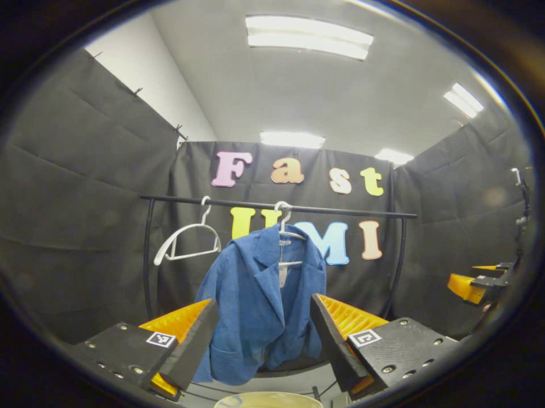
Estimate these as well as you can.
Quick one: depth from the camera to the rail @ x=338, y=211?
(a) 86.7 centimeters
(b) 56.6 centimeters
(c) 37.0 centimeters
(b)

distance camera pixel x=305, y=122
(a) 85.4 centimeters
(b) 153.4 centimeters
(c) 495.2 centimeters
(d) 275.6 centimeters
(d)

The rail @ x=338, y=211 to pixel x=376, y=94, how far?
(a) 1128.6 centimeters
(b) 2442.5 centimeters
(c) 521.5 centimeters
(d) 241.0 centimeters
(d)

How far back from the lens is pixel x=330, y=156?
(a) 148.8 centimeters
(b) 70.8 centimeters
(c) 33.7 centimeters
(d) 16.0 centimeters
(a)

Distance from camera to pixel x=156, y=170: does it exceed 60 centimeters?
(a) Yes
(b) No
(a)

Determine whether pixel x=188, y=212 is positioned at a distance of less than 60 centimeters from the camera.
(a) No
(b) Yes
(a)

